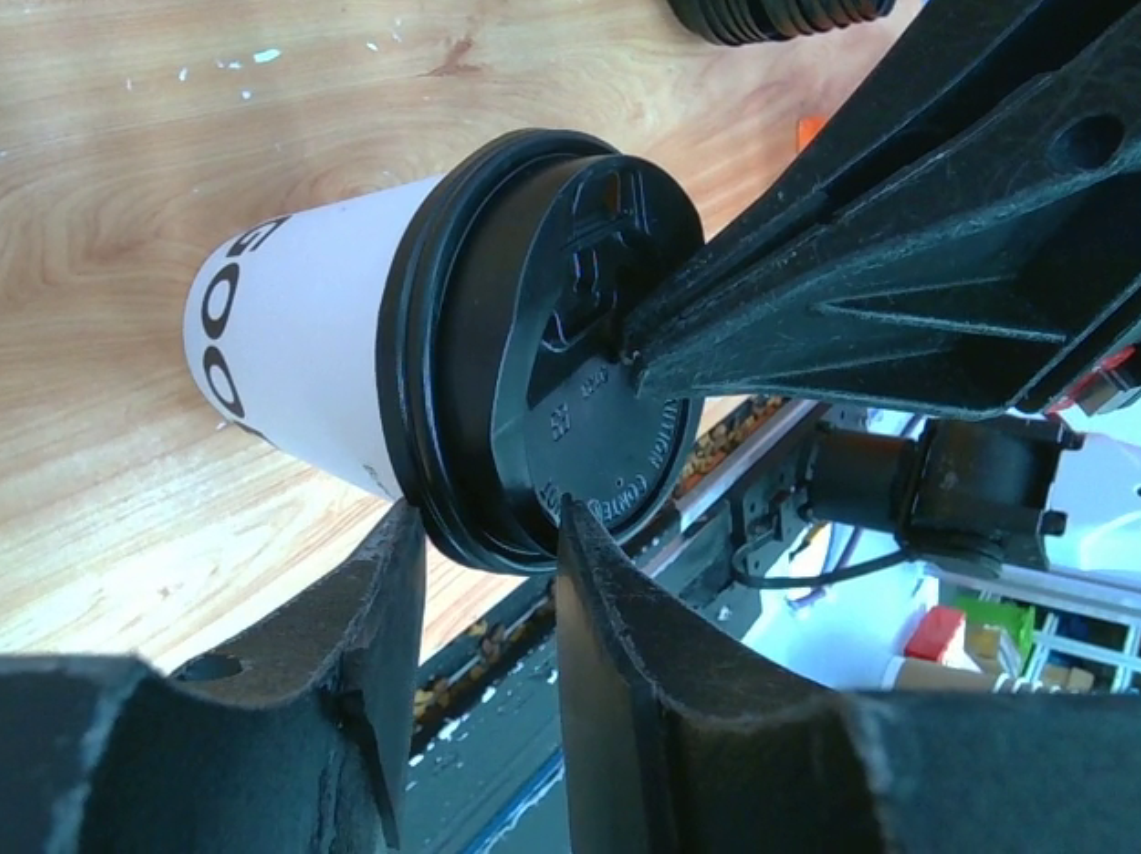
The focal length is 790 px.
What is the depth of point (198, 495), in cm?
22.2
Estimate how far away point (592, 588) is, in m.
0.100
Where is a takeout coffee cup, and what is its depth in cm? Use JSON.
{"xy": [404, 314], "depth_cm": 12.8}
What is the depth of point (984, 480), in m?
0.430
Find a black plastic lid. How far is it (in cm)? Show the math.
Pixel: (554, 229)
Endpoints: (529, 572), (546, 131)
Span in pixels = sqrt((546 - 529)^2 + (572 - 131)^2) = 441 px
Actual span: about 8.0 cm
Depth = focal length * actual span / span in pixels = 790 * 8.0 / 441 = 14.3 cm
